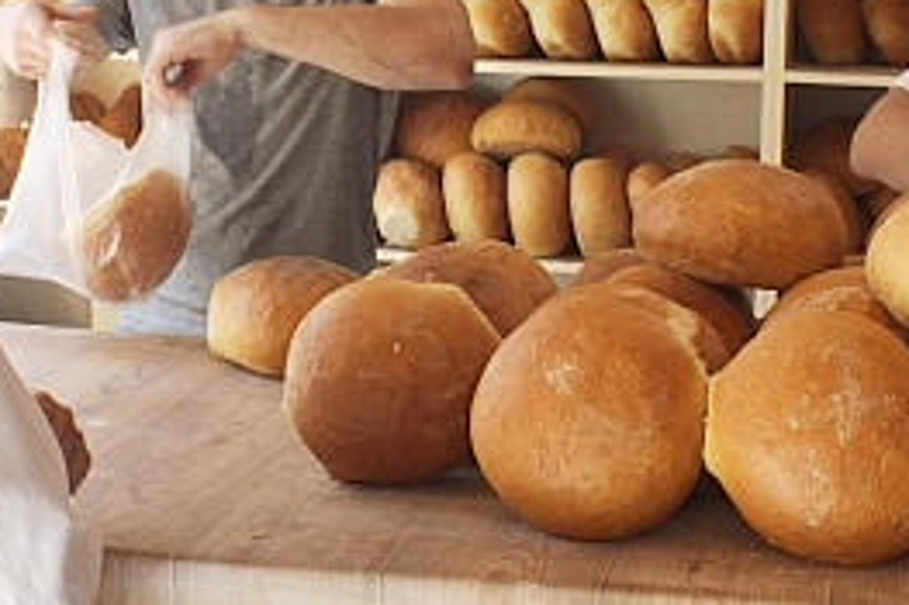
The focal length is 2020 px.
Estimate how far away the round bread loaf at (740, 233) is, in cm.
157.6
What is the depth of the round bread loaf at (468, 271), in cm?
167.2
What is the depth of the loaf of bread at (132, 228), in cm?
206.2
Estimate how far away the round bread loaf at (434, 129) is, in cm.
400.8
